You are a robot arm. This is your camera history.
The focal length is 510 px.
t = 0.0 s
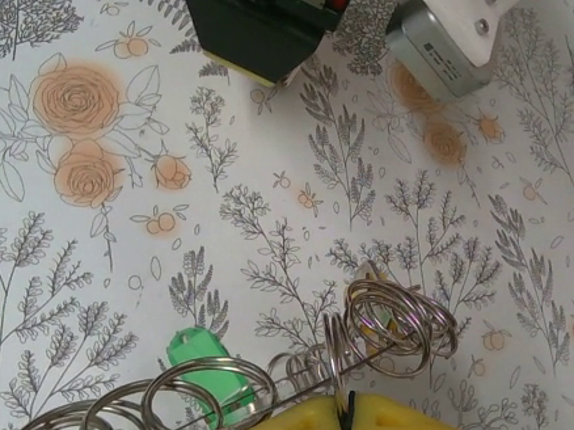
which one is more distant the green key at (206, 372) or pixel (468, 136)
pixel (468, 136)
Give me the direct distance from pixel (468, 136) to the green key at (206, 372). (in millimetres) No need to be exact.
approx. 209 millimeters
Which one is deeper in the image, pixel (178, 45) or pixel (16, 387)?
pixel (178, 45)
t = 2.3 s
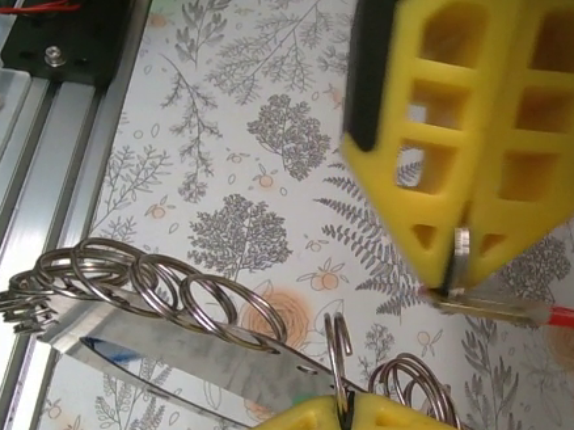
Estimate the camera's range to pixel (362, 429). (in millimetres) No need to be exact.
approx. 74 millimeters
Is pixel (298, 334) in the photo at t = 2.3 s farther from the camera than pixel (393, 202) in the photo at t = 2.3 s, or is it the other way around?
pixel (298, 334) in the photo at t = 2.3 s
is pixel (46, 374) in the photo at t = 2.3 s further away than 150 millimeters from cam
yes
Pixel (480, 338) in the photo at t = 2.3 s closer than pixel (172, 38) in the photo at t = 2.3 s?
yes
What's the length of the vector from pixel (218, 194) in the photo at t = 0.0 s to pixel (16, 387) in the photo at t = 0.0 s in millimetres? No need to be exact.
approx. 120 millimeters
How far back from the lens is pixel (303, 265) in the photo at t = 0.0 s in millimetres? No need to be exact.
approx. 263 millimeters
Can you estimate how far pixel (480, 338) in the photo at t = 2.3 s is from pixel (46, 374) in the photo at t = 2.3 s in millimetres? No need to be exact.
approx. 247 millimeters
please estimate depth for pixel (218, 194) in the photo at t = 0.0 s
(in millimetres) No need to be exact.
approx. 264 millimeters
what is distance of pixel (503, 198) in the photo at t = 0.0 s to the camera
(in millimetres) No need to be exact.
approx. 306 millimeters
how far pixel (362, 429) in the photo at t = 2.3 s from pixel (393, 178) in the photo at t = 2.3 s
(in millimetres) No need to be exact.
approx. 44 millimeters
